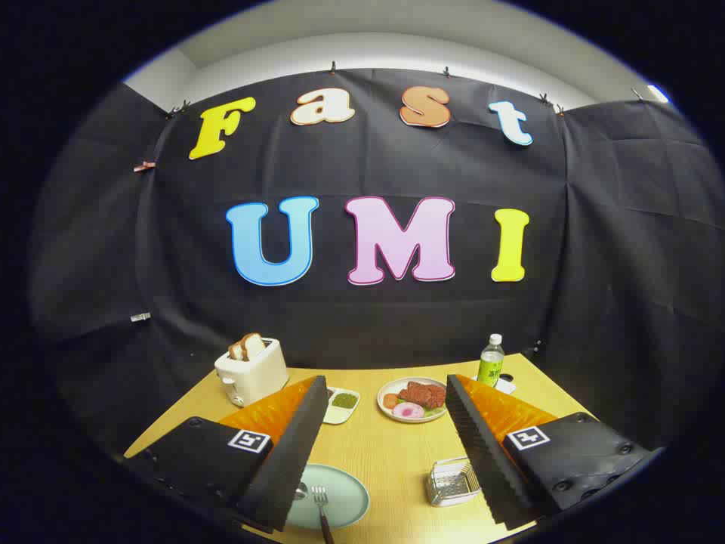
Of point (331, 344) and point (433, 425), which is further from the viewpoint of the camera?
point (331, 344)

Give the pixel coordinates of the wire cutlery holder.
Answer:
[452,481]

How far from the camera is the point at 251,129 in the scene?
76.3cm

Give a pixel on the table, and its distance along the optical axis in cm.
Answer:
[390, 453], 38.0 cm

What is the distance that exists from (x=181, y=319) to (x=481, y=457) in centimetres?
117.0

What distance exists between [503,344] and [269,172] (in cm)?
118.2

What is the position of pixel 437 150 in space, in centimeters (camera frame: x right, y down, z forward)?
(26.0, -51.4, 77.6)

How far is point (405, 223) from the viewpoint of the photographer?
80.5 cm

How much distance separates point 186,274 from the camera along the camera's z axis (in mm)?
830

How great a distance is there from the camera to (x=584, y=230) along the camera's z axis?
0.725m

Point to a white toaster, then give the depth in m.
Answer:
[251,370], 0.544 m

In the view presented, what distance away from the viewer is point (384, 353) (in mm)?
852

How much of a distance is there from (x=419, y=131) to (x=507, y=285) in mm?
759

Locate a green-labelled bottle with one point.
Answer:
(491, 360)

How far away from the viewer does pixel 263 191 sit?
792 millimetres

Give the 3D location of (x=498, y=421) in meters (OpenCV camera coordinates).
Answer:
(0.055, 0.072, 0.074)

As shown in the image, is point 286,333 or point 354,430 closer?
point 354,430

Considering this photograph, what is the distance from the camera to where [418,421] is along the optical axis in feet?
1.559

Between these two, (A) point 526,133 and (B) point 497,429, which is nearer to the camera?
(B) point 497,429

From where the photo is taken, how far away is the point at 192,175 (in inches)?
30.76

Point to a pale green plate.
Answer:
(341,495)

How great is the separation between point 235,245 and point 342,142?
565mm
